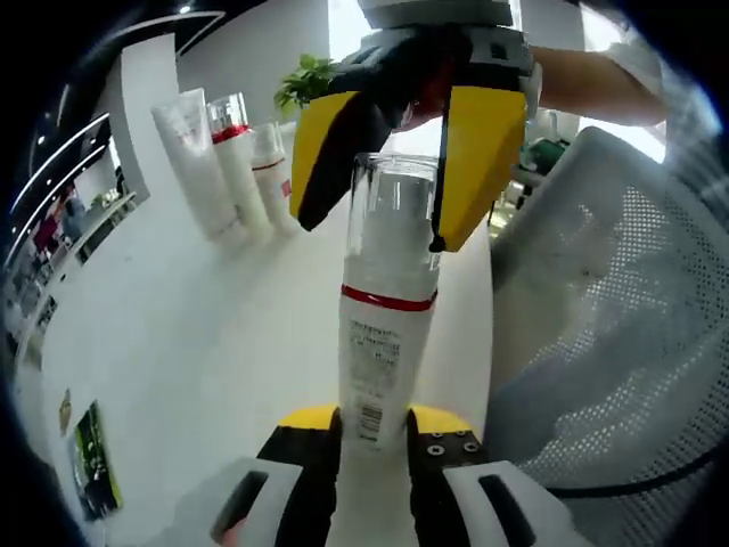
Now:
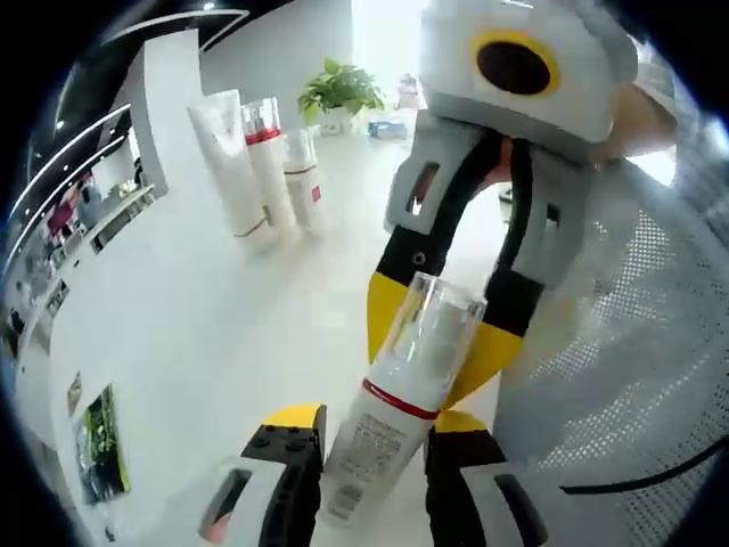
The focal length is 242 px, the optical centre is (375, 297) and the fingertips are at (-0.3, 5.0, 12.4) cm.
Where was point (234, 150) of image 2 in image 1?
[199, 149]
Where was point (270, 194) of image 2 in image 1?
[240, 192]
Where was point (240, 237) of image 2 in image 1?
[213, 238]
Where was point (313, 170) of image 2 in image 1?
[282, 163]
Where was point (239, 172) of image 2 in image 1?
[206, 171]
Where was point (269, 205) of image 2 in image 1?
[239, 204]
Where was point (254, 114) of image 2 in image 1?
[221, 112]
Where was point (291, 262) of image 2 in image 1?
[264, 260]
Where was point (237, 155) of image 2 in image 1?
[203, 154]
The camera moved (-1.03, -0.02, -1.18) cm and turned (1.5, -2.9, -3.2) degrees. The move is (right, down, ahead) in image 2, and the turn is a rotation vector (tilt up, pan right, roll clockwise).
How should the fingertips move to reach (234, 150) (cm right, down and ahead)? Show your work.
In image 1: (199, 149)
Lens distortion: too large to triangulate
Depth ≈ 16.5 cm
Right of the camera ≈ -13.2 cm
Down from the camera ≈ -13.6 cm
Offset = (right, down, depth) − fingertips = (-13.2, -13.6, 16.5) − (-0.3, 5.0, 12.4) = (-12.9, -18.6, 4.1) cm
If I closed now, would that point be between the fingertips? no
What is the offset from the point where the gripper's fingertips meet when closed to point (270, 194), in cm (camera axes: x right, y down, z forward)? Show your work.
In image 1: (240, 192)
Lens distortion: too large to triangulate
Depth ≈ 22.9 cm
Right of the camera ≈ -11.5 cm
Down from the camera ≈ -11.3 cm
Offset = (right, down, depth) − fingertips = (-11.5, -11.3, 22.9) − (-0.3, 5.0, 12.4) = (-11.2, -16.3, 10.5) cm
If I closed now, would that point be between the fingertips? no
